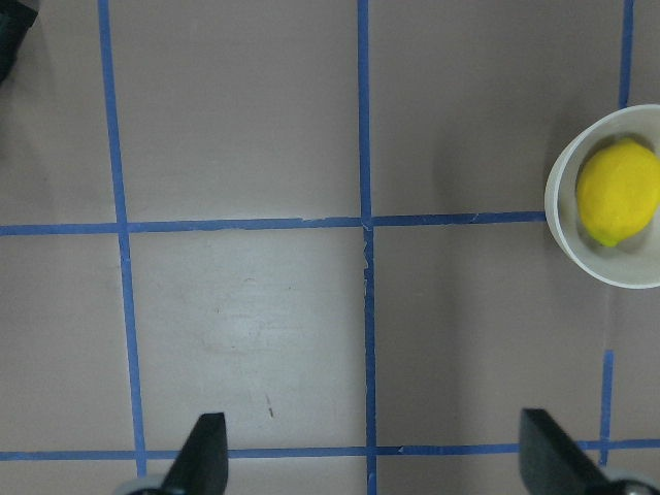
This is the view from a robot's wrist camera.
I want to know how far the spot at 281,356 is from the camera.
A: 1054 mm
B: 482 mm

B

I want to know how far the spot at 213,102 is from the camera.
A: 450 mm
B: 695 mm

A

I want to know how far the spot at 613,138 is from the camera.
A: 153 mm
B: 259 mm
C: 439 mm
D: 744 mm

C

I want to know how far the spot at 618,62 is from the camera.
A: 212 mm
B: 1930 mm
C: 925 mm
D: 443 mm

D

I want to know how far the spot at 293,189 is from the camera.
A: 1015 mm
B: 683 mm
C: 460 mm

C

I want to know how far the spot at 578,230 is from the camera.
A: 746 mm
B: 463 mm
C: 287 mm
D: 1203 mm

B

